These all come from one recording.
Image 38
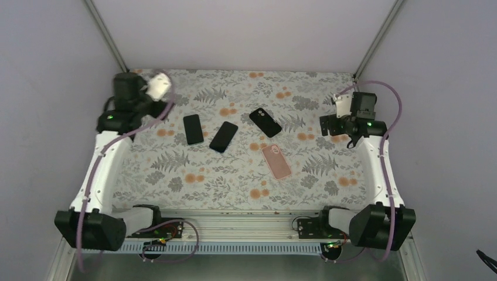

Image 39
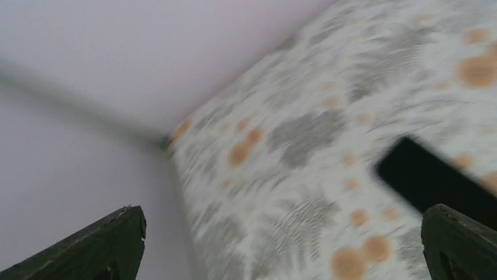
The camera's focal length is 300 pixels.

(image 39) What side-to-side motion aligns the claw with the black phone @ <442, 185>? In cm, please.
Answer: Right 18.4cm.
